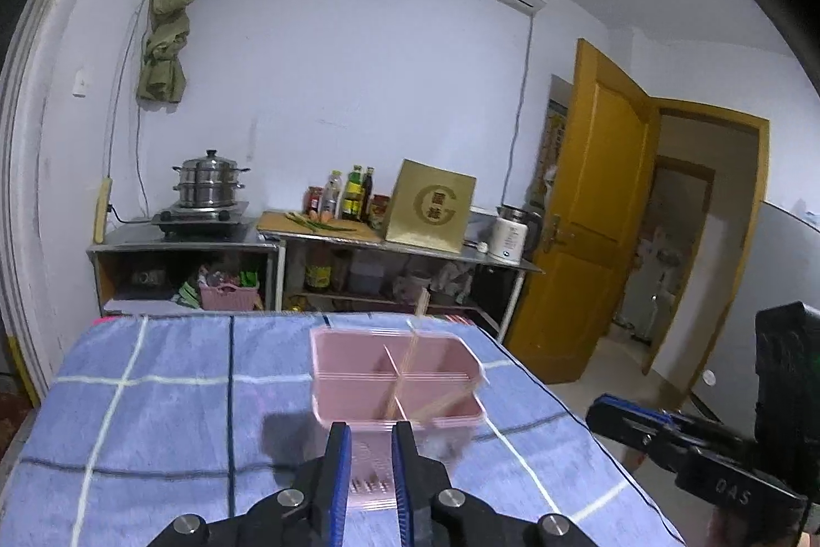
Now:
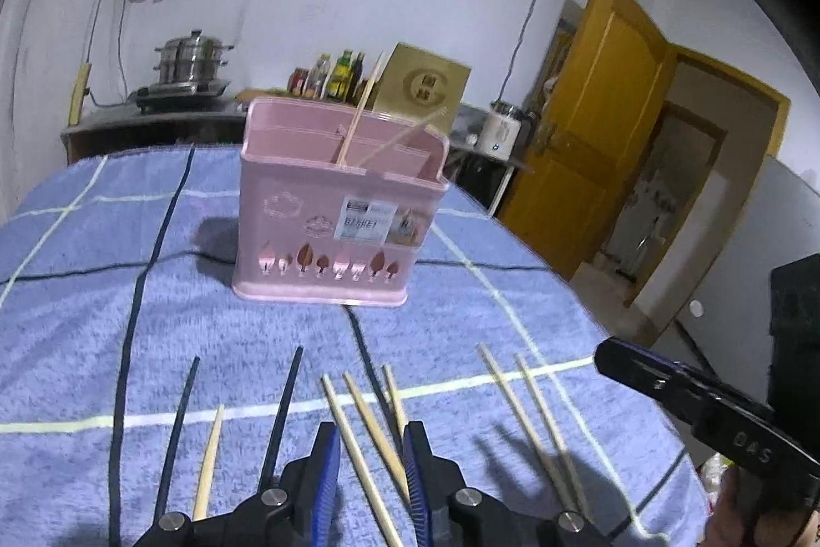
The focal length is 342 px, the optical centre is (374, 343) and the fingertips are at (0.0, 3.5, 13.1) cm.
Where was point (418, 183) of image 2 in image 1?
[462, 423]
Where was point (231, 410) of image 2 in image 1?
out of view
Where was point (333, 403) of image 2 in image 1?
out of view
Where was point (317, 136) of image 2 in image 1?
[374, 382]
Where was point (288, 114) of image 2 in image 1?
[340, 346]
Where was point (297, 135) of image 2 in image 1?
[357, 383]
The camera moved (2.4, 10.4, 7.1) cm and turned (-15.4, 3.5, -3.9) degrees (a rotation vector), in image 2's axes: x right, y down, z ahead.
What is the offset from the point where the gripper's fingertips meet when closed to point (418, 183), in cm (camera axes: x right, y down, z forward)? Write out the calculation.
In image 1: (462, 423)
Lens distortion: too large to triangulate
Estimated depth: about 21.2 cm
Right of the camera: about 3.0 cm
Down from the camera: about -10.8 cm
From the fingertips = (right, down, depth) - fingertips = (3.0, -10.8, 21.2) - (0.0, 3.5, 13.1) = (3.0, -14.3, 8.1) cm
Between the fingers? no
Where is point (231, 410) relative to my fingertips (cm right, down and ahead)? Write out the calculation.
In image 1: out of view, so can't triangulate
Estimated depth: about 18.1 cm
Right of the camera: about -8.2 cm
Down from the camera: about 3.8 cm
From the fingertips = (right, down, depth) - fingertips = (-8.2, 3.8, 18.1) - (0.0, 3.5, 13.1) = (-8.2, 0.3, 5.0) cm
Between the fingers? no
